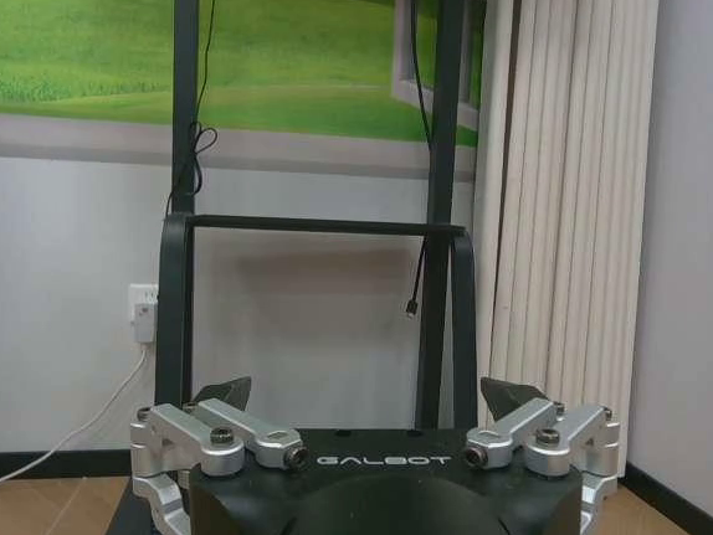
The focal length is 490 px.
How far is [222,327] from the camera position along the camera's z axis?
3.512ft

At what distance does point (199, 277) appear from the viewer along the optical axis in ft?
3.449

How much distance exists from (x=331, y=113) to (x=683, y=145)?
73.5 centimetres

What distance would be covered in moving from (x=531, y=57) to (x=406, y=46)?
265 mm

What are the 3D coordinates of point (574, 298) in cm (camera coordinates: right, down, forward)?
(47.2, 6.7, 105.9)

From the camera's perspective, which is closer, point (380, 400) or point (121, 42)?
point (121, 42)

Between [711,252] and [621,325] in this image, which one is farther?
[621,325]

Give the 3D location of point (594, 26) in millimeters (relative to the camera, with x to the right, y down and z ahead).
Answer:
(490, -497, 1014)

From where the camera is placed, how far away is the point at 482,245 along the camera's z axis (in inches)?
40.59

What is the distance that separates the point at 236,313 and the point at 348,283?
259mm

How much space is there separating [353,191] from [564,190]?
0.450 metres

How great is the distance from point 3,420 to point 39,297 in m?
0.280

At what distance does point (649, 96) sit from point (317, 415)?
1.011 m

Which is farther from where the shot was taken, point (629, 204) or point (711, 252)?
point (629, 204)

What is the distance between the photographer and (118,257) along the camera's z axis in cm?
101.6

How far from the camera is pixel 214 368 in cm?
107.5

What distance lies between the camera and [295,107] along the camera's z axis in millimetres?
1052

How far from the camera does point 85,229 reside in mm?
998

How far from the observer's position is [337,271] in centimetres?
110.4

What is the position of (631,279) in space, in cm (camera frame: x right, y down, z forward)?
(60.7, 2.8, 108.0)

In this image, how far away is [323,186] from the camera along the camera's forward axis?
108.2 centimetres
